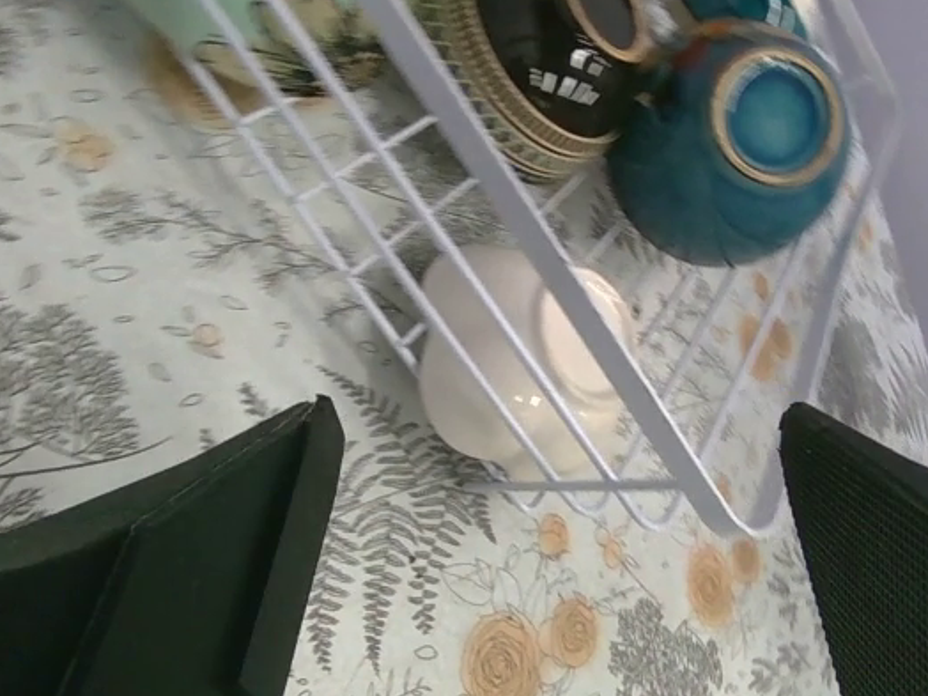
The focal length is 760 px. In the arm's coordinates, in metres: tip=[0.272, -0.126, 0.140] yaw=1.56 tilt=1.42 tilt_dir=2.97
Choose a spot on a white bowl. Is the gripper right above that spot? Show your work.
White bowl: at (464, 417)
Spot straight below the gripper: (246, 513)
Offset right in the image ≈ 0.052 m
Offset up in the image ≈ 0.036 m
Image right, in the arm's axes = (cos(yaw), sin(yaw)) = (cos(1.56), sin(1.56)) = (0.011, 1.000)
Image up, in the arm's axes = (-sin(yaw), cos(yaw)) = (-1.000, 0.011)
Move = offset right × image right + offset up × image up = 0.052 × (0.011, 1.000) + 0.036 × (-1.000, 0.011) = (-0.035, 0.052) m
New position = tip + move = (0.272, -0.126) + (-0.035, 0.052) = (0.237, -0.074) m
Length of the move = √((-0.035)² + 0.052²) = 0.063 m
Lined up (within 0.02 m)? 0.063 ≥ 0.02, so no
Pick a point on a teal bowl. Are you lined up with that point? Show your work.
Teal bowl: at (735, 139)
Spot straight below the gripper: (246, 513)
Offset right in the image ≈ 0.136 m
Offset up in the image ≈ 0.167 m
Image right, in the arm's axes = (cos(yaw), sin(yaw)) = (cos(1.56), sin(1.56)) = (0.011, 1.000)
Image up, in the arm's axes = (-sin(yaw), cos(yaw)) = (-1.000, 0.011)
Move = offset right × image right + offset up × image up = 0.136 × (0.011, 1.000) + 0.167 × (-1.000, 0.011) = (-0.166, 0.138) m
New position = tip + move = (0.272, -0.126) + (-0.166, 0.138) = (0.106, 0.012) m
Length of the move = √((-0.166)² + 0.138²) = 0.216 m
Lined up (within 0.02 m)? 0.216 ≥ 0.02, so no
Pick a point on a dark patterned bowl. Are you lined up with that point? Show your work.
Dark patterned bowl: at (532, 13)
Spot straight below the gripper: (246, 513)
Offset right in the image ≈ 0.037 m
Offset up in the image ≈ 0.183 m
Image right, in the arm's axes = (cos(yaw), sin(yaw)) = (cos(1.56), sin(1.56)) = (0.011, 1.000)
Image up, in the arm's axes = (-sin(yaw), cos(yaw)) = (-1.000, 0.011)
Move = offset right × image right + offset up × image up = 0.037 × (0.011, 1.000) + 0.183 × (-1.000, 0.011) = (-0.183, 0.039) m
New position = tip + move = (0.272, -0.126) + (-0.183, 0.039) = (0.089, -0.087) m
Length of the move = √((-0.183)² + 0.039²) = 0.187 m
Lined up (within 0.02 m)? 0.187 ≥ 0.02, so no
